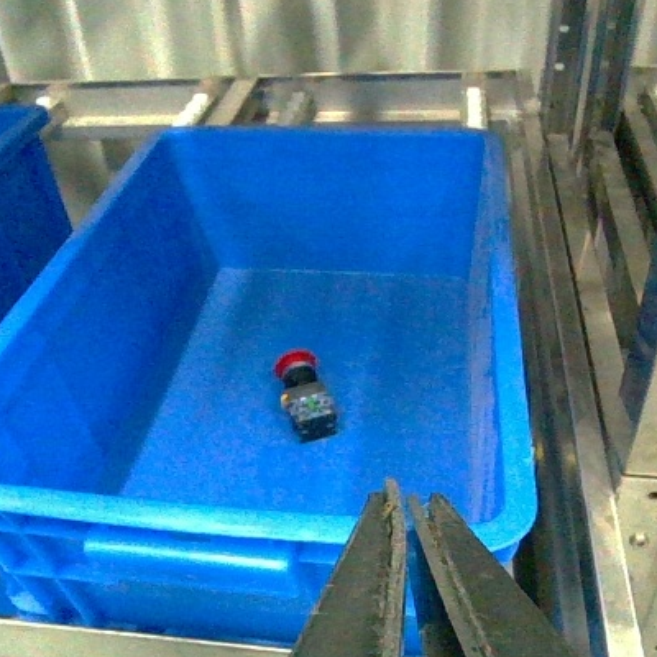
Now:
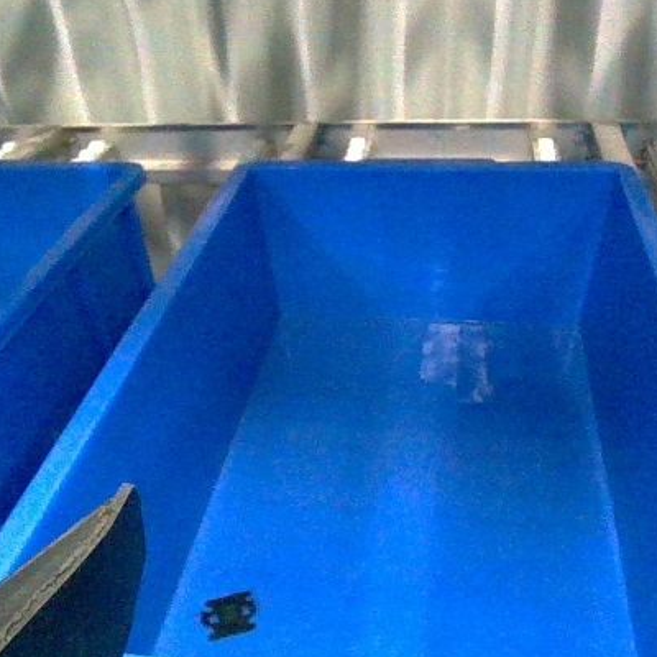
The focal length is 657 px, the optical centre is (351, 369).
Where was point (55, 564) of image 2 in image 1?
on the gripper
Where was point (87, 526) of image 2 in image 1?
on the gripper
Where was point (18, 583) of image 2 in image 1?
on the gripper
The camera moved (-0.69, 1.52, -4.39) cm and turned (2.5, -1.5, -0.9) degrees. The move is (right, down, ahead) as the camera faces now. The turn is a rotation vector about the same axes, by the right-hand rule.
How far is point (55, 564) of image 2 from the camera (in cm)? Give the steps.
Same point in image 1: it moves with the camera, so can't triangulate
Depth ≈ 8.1 cm
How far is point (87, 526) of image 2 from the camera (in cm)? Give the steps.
Same point in image 1: it moves with the camera, so can't triangulate
Depth ≈ 8.8 cm
